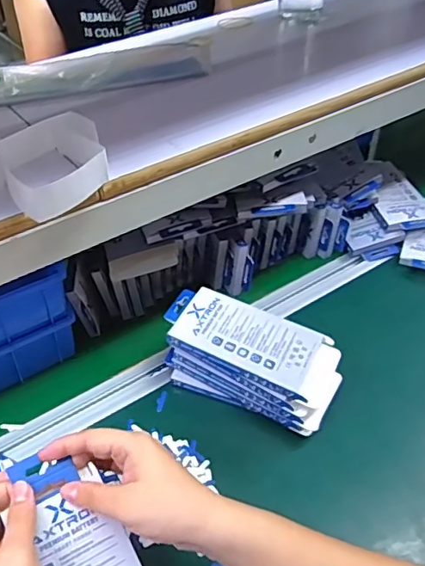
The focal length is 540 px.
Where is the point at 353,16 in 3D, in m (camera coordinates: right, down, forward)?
(0.257, -0.498, 1.064)

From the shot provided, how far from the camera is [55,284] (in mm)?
534

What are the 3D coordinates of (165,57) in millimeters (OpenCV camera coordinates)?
(-55, -252, 613)

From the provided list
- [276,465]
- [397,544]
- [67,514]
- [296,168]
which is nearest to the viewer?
[67,514]

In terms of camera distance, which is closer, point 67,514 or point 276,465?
point 67,514

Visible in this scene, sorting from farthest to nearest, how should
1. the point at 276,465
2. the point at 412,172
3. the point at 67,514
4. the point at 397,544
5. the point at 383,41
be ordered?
the point at 412,172, the point at 383,41, the point at 276,465, the point at 397,544, the point at 67,514

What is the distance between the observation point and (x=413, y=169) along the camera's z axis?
1.64 m

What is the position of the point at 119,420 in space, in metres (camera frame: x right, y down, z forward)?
(-0.097, 0.140, 0.544)

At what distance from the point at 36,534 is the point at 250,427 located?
0.24 m

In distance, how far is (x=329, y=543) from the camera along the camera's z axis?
1.270ft

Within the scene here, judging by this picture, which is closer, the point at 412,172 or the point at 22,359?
the point at 22,359

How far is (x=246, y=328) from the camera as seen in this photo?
0.55m

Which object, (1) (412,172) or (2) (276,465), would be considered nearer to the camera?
(2) (276,465)

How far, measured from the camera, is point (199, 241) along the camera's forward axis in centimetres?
66.2

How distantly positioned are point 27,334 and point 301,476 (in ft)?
0.98

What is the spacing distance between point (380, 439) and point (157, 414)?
21.9 cm

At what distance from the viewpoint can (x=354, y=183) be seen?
2.413 ft

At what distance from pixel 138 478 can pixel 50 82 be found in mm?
424

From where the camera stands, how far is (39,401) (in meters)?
0.57

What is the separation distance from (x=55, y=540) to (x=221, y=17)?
2.170 feet

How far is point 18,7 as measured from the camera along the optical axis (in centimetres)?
100.8

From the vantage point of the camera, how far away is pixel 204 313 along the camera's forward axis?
55.3 cm

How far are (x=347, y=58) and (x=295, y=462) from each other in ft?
2.86
